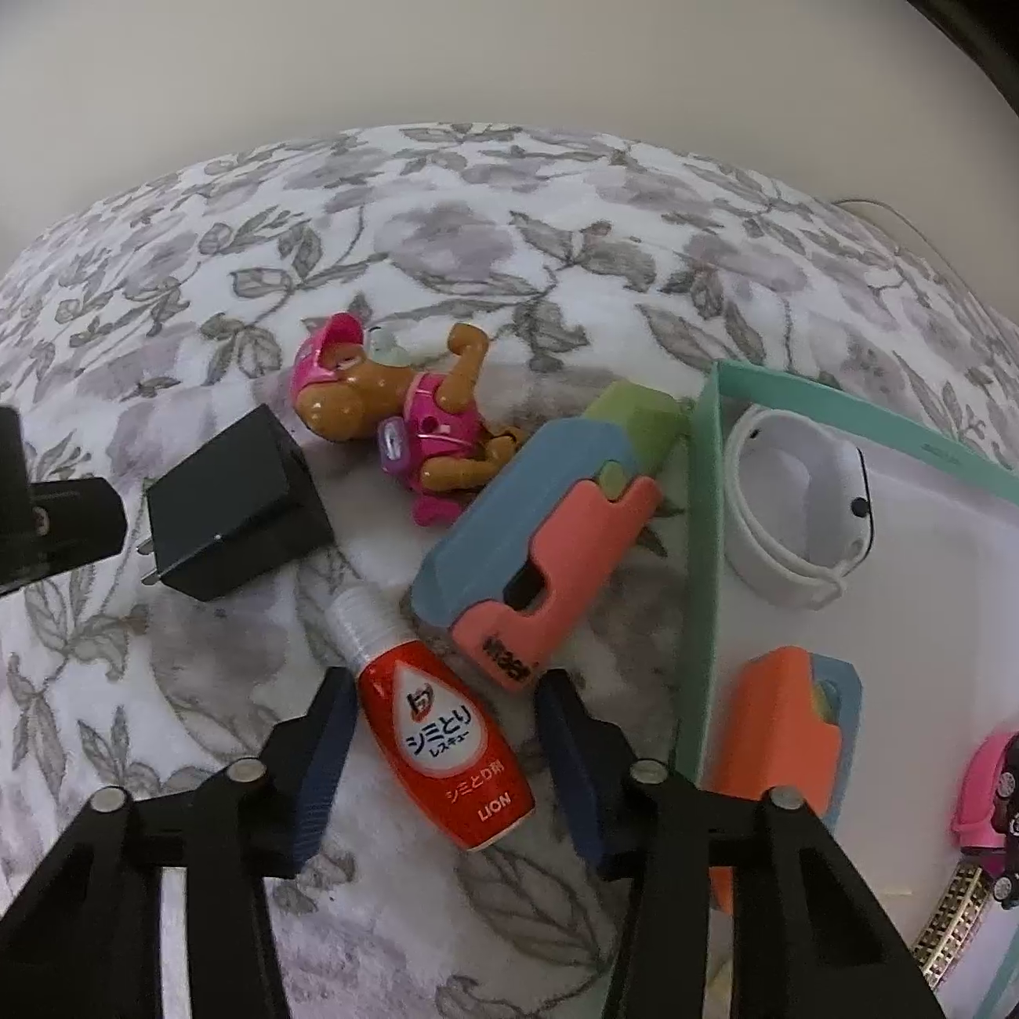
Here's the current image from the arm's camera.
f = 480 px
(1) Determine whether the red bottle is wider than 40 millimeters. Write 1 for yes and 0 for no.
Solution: 0
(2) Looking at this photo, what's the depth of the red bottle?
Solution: 103 millimeters
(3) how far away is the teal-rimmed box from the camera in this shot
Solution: 122 millimeters
